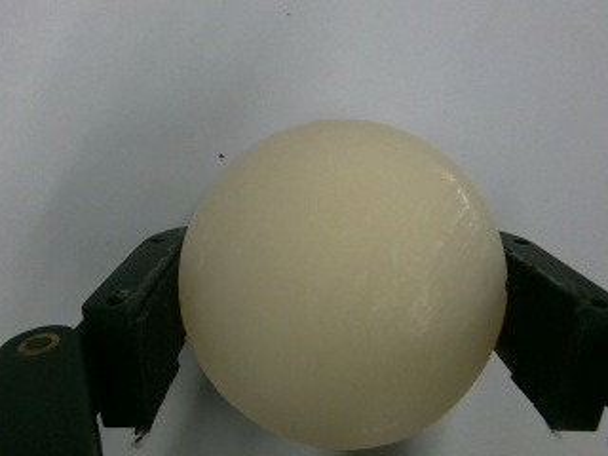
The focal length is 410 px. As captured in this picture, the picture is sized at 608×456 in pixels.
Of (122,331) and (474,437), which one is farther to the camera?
(474,437)

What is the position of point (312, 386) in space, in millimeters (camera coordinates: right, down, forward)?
(1, 28, 72)

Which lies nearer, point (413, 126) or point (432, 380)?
point (432, 380)

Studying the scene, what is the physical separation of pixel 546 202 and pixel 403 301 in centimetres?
7.3

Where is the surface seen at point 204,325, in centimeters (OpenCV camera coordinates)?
(-1.8, 1.8, 7.6)

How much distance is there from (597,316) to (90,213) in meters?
0.117

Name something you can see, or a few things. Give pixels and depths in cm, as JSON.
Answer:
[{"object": "ball", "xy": [344, 284], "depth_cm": 7.1}]

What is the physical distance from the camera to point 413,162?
0.255 feet

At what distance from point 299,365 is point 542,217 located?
87 millimetres

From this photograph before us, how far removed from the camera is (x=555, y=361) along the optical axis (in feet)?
0.237

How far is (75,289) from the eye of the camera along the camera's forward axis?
0.110 metres

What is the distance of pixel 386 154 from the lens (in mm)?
78

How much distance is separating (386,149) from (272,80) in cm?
5.5

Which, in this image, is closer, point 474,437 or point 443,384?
point 443,384

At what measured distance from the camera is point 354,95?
0.392 ft

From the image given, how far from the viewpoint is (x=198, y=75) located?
0.118 meters

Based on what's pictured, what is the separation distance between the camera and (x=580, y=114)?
12.2cm

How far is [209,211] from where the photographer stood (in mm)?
79
